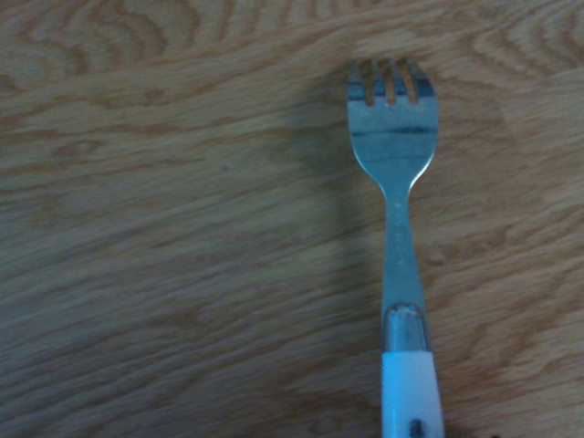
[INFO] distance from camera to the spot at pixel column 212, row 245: 18 cm
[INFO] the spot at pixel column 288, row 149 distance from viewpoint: 19 cm
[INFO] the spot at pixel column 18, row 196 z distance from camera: 19 cm
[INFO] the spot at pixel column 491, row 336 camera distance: 16 cm
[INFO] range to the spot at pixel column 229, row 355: 16 cm
